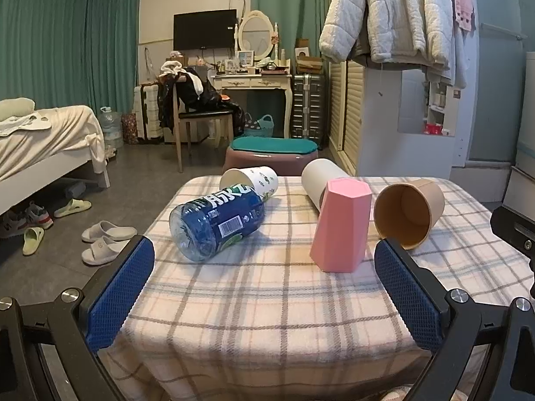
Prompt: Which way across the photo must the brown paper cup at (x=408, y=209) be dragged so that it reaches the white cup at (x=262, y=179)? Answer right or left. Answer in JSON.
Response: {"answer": "left"}

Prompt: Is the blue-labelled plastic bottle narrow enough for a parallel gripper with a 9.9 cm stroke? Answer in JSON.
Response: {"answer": true}

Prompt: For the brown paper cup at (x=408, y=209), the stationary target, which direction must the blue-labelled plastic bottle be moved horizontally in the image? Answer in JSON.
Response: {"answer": "right"}

